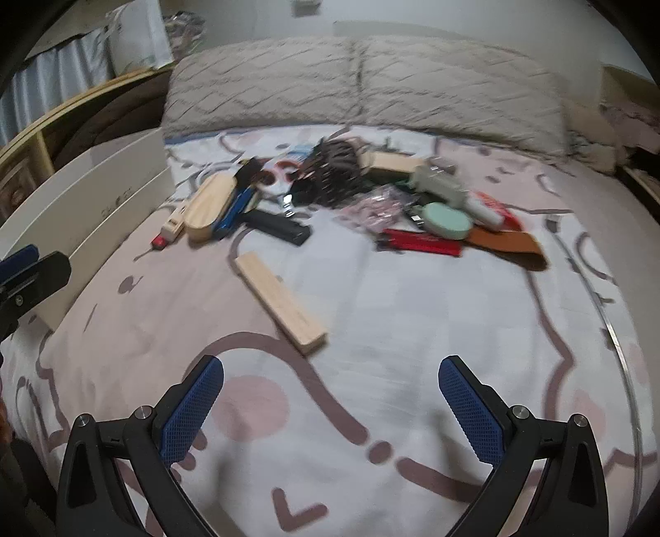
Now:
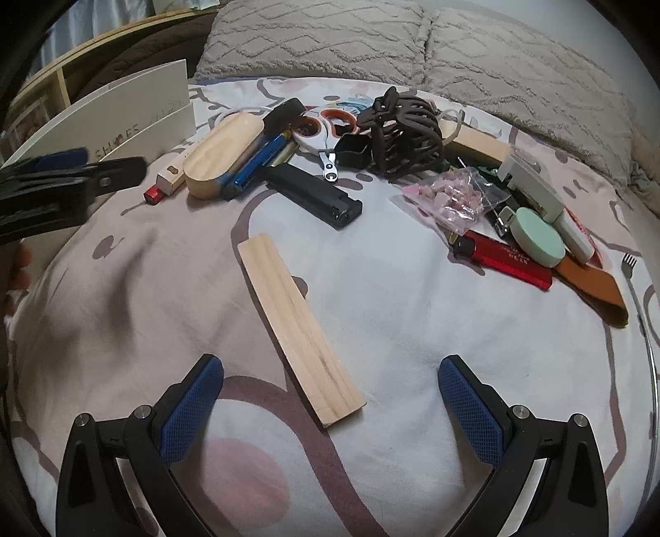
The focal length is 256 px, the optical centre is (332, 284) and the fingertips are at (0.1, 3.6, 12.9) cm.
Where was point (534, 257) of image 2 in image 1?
[443, 235]
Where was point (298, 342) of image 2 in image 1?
[281, 306]
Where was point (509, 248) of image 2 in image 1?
[421, 233]
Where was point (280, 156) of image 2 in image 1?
[250, 203]
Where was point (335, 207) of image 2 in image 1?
[293, 232]
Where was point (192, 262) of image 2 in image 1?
[202, 280]
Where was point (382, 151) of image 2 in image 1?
[323, 187]
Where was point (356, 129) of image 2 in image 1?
[302, 174]
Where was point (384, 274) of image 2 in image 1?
[330, 266]
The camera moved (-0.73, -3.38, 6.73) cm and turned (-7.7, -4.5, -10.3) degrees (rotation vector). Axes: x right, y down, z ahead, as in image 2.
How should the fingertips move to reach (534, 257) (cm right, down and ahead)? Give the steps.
Same point in image 1: (443, 235)
Lens distortion: too large to triangulate
Depth by eye ≈ 12.6 cm
Right of the camera ≈ 13.1 cm
Down from the camera ≈ -1.8 cm
From the fingertips = (right, down, depth) - fingertips = (13.1, -1.8, 12.6) - (0.1, 3.6, 12.9) = (13.0, -5.4, -0.3) cm
Between the fingers? no
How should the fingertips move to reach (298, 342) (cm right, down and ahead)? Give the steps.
Same point in image 1: (281, 306)
Lens distortion: small
With the camera's turn undone = (281, 306) rotated by (7.7, 4.5, 10.3) degrees = (302, 264)
Shift in y = 264 - 342 = -78 px
Pixels from centre = 264 - 284 = -20 px
Depth = (focal length * move down - pixels from centre * move ahead) / shift = (256 * (-3.38) - (-20) * 6.73) / (-78) = (-865.28 - (-134.6)) / (-78) = -730.68 / (-78) = 9.4 cm
Right of the camera = (x - centre x) * depth / focal length = (298 - 332) * 9.4 / 256 = -1.2 cm
Down from the camera = (y - centre y) * depth / focal length = (342 - 284) * 9.4 / 256 = 2.1 cm
From the fingertips = (right, down, depth) - fingertips = (-1.2, 2.1, 9.4) - (0.1, 3.6, 12.9) = (-1.3, -1.5, -3.5) cm
Between the fingers? no
